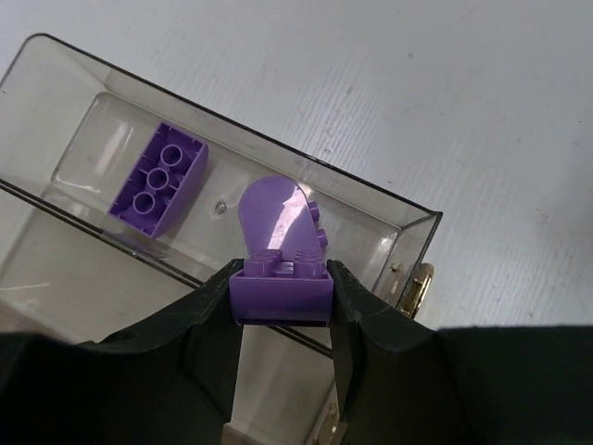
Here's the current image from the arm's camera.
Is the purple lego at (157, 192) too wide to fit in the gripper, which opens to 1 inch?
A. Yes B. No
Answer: A
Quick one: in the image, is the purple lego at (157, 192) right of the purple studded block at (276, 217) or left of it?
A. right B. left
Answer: B
